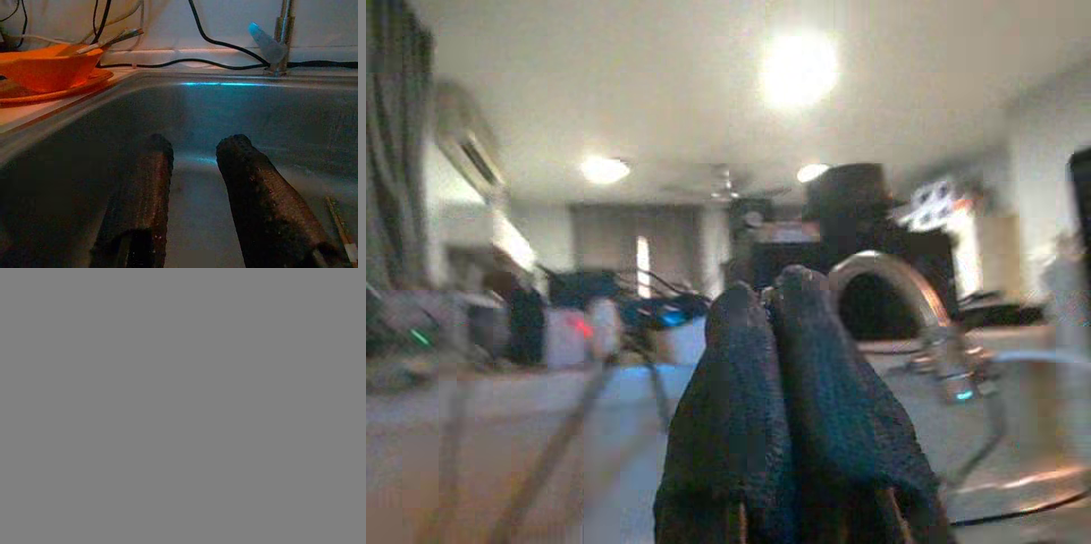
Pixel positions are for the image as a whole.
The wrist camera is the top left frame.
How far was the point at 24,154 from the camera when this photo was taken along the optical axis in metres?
0.219

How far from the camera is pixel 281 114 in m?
0.364

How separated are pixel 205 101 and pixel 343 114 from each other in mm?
208

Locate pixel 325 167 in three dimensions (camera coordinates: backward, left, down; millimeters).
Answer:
(-367, -242, 58)

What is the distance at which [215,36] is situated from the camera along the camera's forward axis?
0.427 m

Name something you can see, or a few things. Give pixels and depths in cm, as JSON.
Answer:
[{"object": "orange plate", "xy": [51, 92], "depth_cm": 36.0}]

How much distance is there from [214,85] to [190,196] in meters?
0.193

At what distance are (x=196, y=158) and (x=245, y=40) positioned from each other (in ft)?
0.777

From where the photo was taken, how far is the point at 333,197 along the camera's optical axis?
1.154 feet

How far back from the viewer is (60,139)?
26.1cm

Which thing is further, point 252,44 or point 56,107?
point 252,44

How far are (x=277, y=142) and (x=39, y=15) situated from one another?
62.1cm

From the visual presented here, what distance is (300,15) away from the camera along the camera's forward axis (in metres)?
0.375

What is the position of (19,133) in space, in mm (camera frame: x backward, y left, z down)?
(-246, 173, 1)

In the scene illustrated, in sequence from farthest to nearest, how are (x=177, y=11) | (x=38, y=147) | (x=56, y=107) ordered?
(x=177, y=11) > (x=56, y=107) > (x=38, y=147)

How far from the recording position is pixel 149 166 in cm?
7.1

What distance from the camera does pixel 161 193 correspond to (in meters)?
0.064

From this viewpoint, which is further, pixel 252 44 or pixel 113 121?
pixel 252 44
